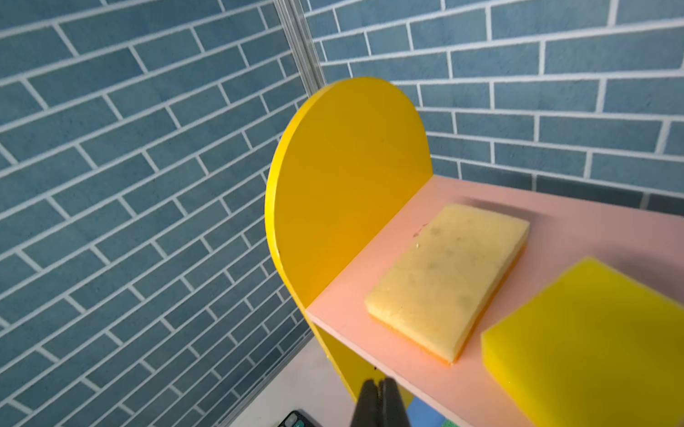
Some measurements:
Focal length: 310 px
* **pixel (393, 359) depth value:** 19.3 cm
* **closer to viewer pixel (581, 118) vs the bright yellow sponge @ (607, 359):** The bright yellow sponge @ (607, 359)
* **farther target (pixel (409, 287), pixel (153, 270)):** Pixel (153, 270)
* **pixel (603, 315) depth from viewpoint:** 14.2 cm
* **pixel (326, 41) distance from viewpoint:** 59.4 cm
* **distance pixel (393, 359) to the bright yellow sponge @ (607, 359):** 11.3 cm
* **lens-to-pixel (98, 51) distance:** 45.7 cm
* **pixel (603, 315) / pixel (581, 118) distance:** 28.8 cm
